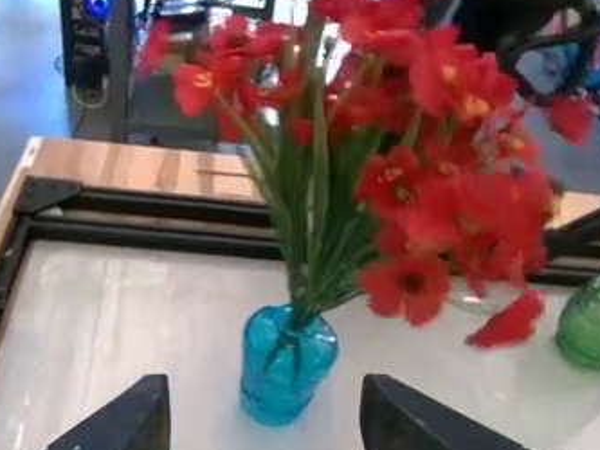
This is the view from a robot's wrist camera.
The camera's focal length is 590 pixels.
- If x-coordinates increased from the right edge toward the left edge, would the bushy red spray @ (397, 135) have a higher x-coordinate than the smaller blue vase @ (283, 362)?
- no
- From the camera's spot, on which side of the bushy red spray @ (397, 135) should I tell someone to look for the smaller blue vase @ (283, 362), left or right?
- left
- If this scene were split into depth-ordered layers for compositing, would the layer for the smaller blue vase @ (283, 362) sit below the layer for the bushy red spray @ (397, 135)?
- yes
